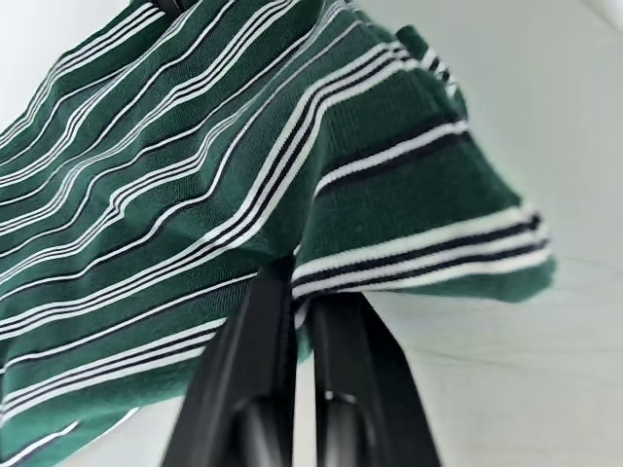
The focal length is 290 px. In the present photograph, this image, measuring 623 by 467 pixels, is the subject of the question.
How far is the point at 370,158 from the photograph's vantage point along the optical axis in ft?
0.228

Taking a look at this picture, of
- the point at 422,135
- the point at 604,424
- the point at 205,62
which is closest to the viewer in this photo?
the point at 422,135

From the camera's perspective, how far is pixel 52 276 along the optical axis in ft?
0.474

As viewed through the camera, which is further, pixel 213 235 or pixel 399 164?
pixel 213 235

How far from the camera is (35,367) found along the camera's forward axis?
123 mm

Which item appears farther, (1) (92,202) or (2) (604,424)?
(1) (92,202)

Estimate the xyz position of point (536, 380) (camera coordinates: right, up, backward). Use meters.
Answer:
(0.081, -0.048, -0.107)

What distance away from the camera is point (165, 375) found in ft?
0.318

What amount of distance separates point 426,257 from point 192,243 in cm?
8.6

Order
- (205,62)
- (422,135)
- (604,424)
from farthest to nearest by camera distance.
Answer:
(205,62)
(604,424)
(422,135)

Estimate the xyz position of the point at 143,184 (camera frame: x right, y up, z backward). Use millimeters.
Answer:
(-77, 30, -133)

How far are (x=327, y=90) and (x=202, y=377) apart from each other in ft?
0.260

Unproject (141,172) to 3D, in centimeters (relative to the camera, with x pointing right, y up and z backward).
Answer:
(-8.1, 3.6, -13.8)

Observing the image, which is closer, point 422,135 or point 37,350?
point 422,135

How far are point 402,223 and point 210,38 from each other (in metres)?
0.148

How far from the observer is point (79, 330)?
124 mm

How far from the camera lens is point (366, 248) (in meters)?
0.064

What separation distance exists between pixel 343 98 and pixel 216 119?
0.074 meters

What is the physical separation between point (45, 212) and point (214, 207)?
140 millimetres

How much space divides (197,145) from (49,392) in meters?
0.117

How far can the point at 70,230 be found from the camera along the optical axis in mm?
155

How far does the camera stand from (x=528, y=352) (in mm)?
109

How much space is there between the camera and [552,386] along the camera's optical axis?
0.105 metres
